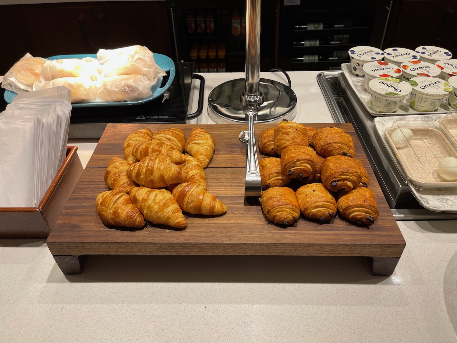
(1) Compare the depth of the chobani yogurt cup at pixel (388, 94) and the blueberry yogurt lid at pixel (433, 53). Which is farther?
Solution: The blueberry yogurt lid, it's more distant.
(2) camera to the yogurt cup lid at pixel (390, 87) distance pls
[cm]
Solution: Its depth is about 96.5 centimeters.
(3) Who's closer to the camera, the chocolate croissant pastry at pixel (316, 202) or pixel (80, 93)?
Solution: That would be the chocolate croissant pastry at pixel (316, 202).
(4) Give me the range from the camera to the croissant at pixel (156, 172). [cm]
Solution: Looks like 72.8 centimeters.
